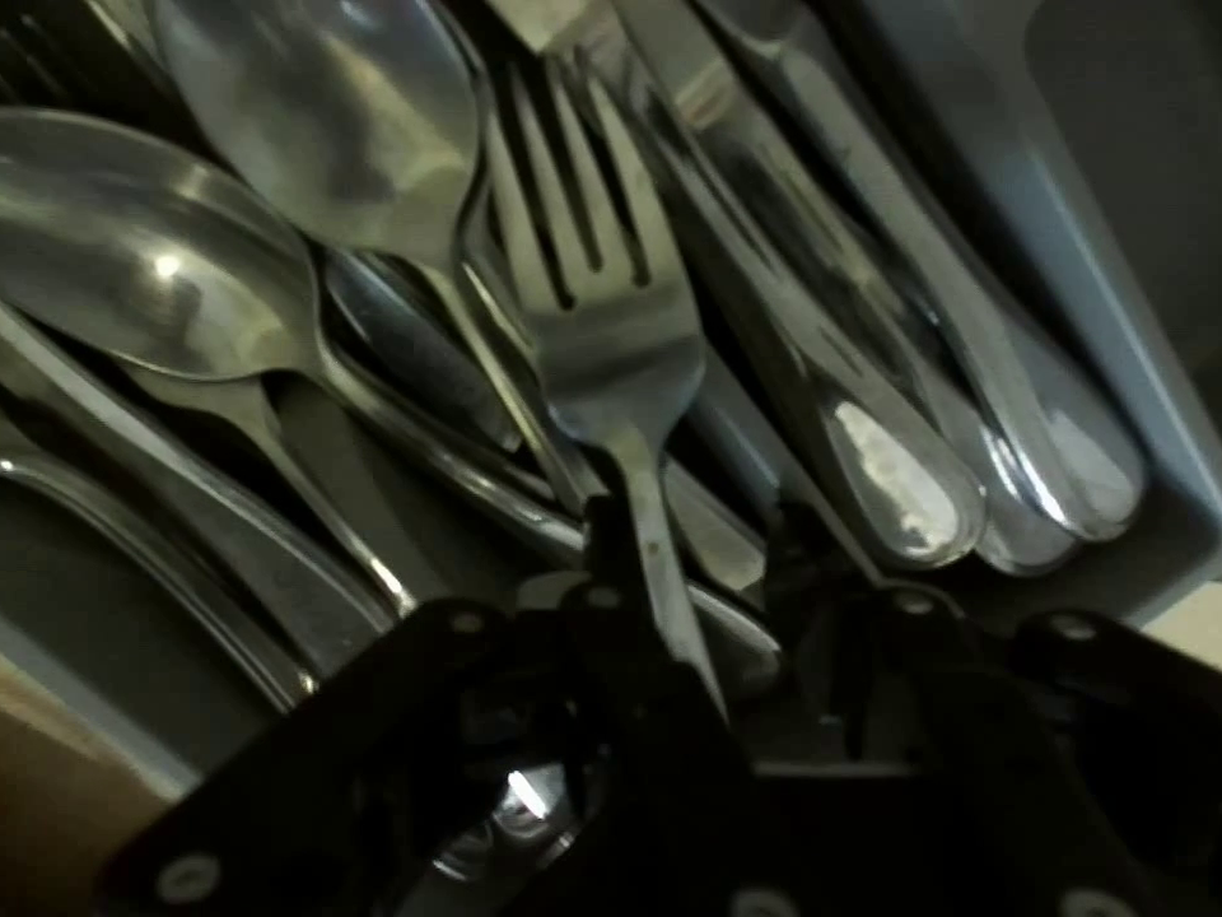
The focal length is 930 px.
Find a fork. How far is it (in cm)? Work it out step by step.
Location: (609, 357)
Edge pixels: (549, 405), (703, 368)
Apparent size = sqrt((703 - 549)**2 + (405 - 368)**2) = 158 px
Physical size ~ 2.5 cm
Distance = focal length * physical size / apparent size = 930 * 2.5 / 158 = 14.7 cm
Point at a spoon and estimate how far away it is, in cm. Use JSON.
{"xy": [121, 242], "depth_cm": 14.8}
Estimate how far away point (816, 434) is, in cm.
17.4
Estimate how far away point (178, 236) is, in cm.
14.9
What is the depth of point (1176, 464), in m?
0.177
